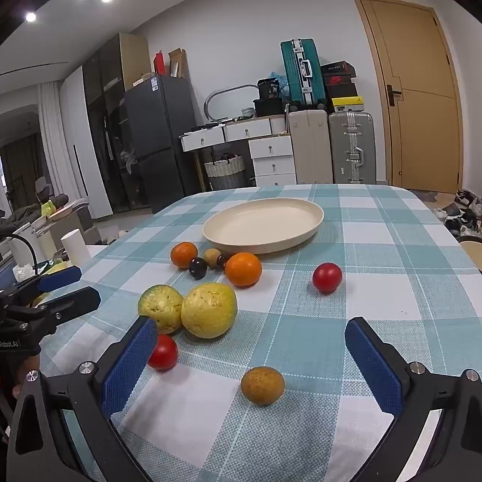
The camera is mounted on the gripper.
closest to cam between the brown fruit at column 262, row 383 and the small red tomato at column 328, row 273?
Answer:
The brown fruit is nearer.
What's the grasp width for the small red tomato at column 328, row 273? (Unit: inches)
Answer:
1.2 inches wide.
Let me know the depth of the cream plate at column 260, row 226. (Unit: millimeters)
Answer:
I'd say 394 millimeters.
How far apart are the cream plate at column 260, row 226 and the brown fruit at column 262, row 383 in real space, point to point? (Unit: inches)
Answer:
Close to 11.7 inches.
